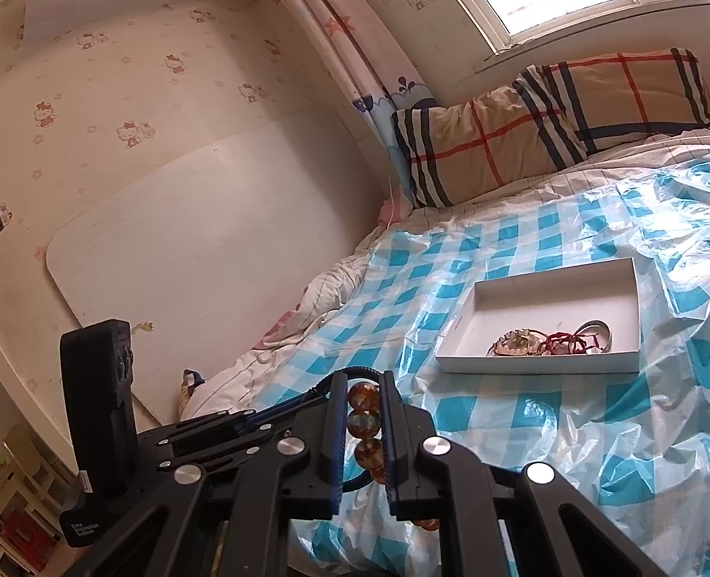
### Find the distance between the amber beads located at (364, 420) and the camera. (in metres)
Approx. 0.113 metres

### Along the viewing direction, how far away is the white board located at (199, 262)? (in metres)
Approx. 0.904 metres

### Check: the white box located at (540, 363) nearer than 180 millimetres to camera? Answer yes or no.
No

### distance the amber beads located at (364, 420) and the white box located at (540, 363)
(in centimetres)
Approx. 33.3 centimetres

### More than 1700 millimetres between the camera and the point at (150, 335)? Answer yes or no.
No

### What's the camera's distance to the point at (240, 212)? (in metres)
Approx. 1.029 metres

